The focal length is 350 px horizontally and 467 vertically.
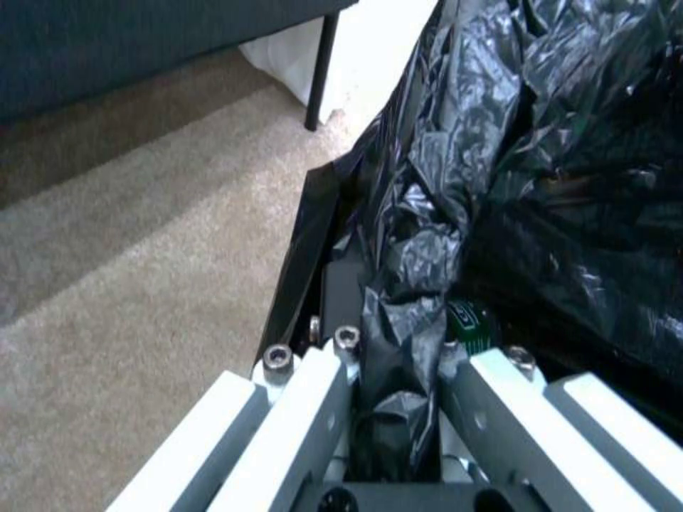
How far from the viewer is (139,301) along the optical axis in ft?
1.345

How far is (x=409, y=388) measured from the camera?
0.300 ft

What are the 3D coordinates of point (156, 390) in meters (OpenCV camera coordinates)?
(-0.200, 0.112, 0.367)

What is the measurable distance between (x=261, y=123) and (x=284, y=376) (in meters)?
0.597

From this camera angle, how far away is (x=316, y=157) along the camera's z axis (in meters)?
0.642

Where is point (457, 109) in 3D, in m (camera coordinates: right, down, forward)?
(0.033, -0.031, 0.101)

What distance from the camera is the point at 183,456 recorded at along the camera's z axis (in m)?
0.067

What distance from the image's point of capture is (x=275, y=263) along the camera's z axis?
19.62 inches

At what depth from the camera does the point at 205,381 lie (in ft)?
1.275

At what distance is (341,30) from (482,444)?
59.5 cm

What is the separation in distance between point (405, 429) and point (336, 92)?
0.624 meters

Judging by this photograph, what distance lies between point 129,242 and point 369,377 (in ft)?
1.479

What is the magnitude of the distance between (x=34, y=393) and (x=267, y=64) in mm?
552

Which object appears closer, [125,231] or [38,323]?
[38,323]

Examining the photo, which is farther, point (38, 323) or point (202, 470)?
point (38, 323)

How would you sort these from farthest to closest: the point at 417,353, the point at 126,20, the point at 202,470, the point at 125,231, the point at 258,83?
the point at 258,83 → the point at 125,231 → the point at 126,20 → the point at 417,353 → the point at 202,470

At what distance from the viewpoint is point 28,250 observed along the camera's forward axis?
1.307 ft

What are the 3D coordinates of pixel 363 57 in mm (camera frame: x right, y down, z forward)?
(53, -370, 880)

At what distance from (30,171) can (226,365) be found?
1.081 feet

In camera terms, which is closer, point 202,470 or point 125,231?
point 202,470

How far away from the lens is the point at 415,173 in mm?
103

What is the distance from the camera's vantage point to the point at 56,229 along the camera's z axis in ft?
1.382

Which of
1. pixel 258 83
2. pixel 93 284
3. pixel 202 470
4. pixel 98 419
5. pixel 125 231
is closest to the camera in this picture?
pixel 202 470
